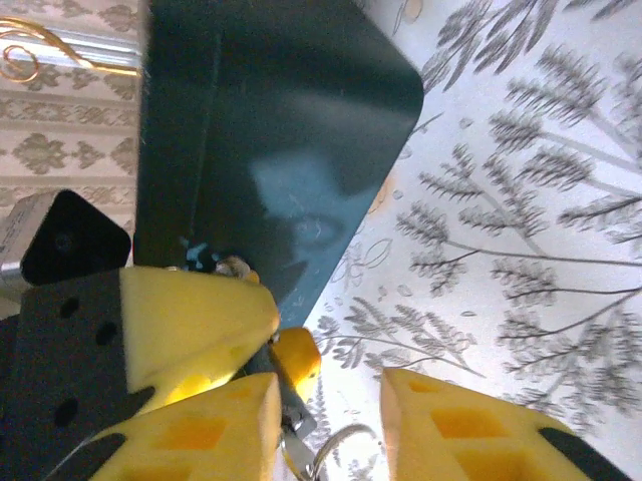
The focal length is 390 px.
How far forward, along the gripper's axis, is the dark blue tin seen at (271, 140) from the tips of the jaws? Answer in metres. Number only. 0.032
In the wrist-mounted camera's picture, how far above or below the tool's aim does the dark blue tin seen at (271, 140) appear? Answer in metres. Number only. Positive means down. -0.052
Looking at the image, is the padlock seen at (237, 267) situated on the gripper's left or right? left
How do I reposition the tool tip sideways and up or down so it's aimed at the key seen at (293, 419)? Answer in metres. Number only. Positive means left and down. [+0.009, +0.018]
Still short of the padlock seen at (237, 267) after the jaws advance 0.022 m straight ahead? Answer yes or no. Yes.
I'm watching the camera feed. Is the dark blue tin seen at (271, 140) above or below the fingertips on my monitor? Above.
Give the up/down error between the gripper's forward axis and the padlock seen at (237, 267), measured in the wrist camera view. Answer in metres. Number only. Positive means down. -0.011
